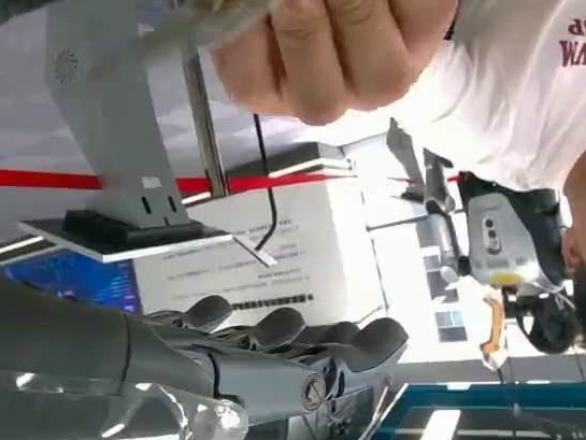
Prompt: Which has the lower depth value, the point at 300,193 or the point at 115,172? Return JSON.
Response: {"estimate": "point at 115,172"}

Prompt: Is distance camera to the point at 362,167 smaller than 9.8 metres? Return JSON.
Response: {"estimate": true}

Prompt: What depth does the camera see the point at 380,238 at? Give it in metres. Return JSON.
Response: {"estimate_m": 6.16}

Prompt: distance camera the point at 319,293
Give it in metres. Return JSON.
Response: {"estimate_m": 5.53}

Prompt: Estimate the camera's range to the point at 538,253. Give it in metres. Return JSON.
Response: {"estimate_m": 1.60}

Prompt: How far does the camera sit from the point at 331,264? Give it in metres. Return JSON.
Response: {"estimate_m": 5.48}

